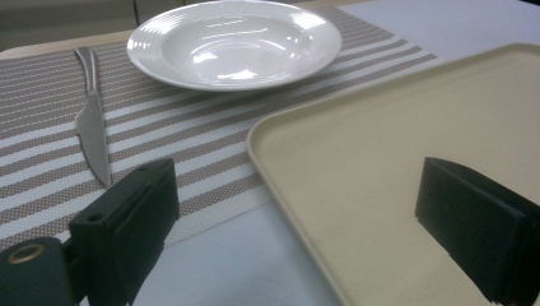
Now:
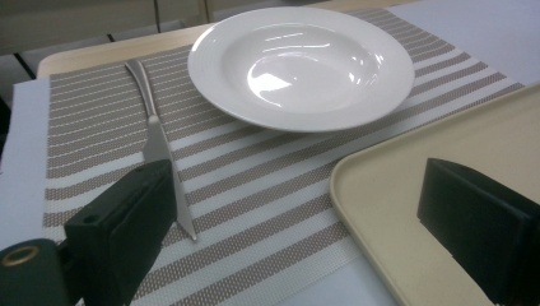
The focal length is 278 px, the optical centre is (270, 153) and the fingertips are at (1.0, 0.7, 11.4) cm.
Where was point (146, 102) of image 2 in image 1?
[88, 79]
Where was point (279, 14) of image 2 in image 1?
[220, 5]
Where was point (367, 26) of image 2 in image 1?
[300, 11]
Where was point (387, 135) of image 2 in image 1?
[313, 100]
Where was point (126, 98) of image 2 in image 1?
[70, 79]
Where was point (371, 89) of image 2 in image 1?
[302, 60]
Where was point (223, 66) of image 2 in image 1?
[163, 48]
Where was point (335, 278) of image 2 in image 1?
[242, 220]
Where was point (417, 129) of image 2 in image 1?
[341, 93]
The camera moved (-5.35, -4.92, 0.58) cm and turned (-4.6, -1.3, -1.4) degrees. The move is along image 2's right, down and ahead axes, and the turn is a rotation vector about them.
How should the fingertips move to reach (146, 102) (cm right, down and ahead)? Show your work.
Same point in image 1: (88, 79)
Lens distortion: small
With the camera's turn undone = (88, 79) rotated by (4.6, 1.3, 1.4) degrees = (95, 51)
Parallax in x = 95 − 146 = -51 px
Pixels from centre = 95 − 270 = -175 px
Depth = (focal length × move right − pixels from centre × move ahead) / parallax = (278 × (-5.35) − (-175) × 0.58) / (-51) = (-1487.3 − (-101.5)) / (-51) = -1385.8 / (-51) = 27.2 cm
Right of the camera ≈ -12.3 cm
Down from the camera ≈ -5.1 cm
From the fingertips = (right, down, depth) − fingertips = (-12.3, -5.1, 27.2) − (1.0, 0.7, 11.4) = (-13.3, -5.8, 15.8) cm
If I closed now, would that point be between the fingertips? no
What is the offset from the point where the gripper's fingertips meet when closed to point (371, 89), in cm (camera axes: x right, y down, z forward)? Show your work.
Same point in image 1: (302, 60)
Lens distortion: small
With the camera's turn undone = (302, 60) rotated by (4.6, 1.3, 1.4) degrees = (312, 35)
Parallax in x = 312 − 371 = -59 px
Pixels from centre = 312 − 270 = 42 px
Depth = (focal length × move right − pixels from centre × move ahead) / parallax = (278 × (-5.35) − 42 × 0.58) / (-59) = (-1487.3 − 24.36) / (-59) = -1511.66 / (-59) = 25.6 cm
Right of the camera = (x − centre x) × depth / focal length = (371 − 270) × 25.6 / 278 = 9.3 cm
Down from the camera = (y − centre y) × depth / focal length = (89 − 153) × 25.6 / 278 = -5.9 cm
From the fingertips = (right, down, depth) − fingertips = (9.3, -5.9, 25.6) − (1.0, 0.7, 11.4) = (8.3, -6.6, 14.2) cm
If I closed now, would that point be between the fingertips? no
